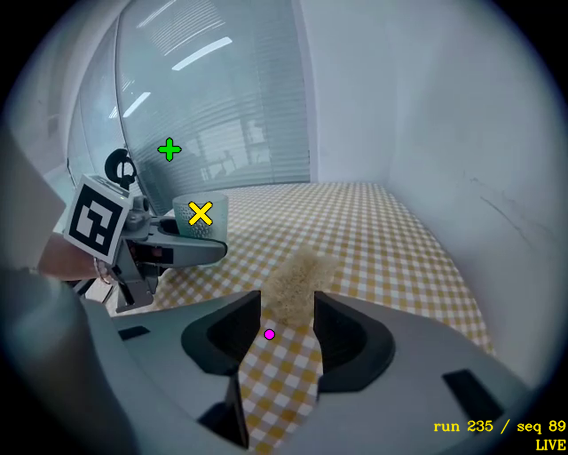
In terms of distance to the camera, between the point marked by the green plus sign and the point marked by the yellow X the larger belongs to the point marked by the green plus sign.
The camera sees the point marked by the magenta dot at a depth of 4.5 inches.
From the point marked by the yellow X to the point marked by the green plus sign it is 27.6 inches.
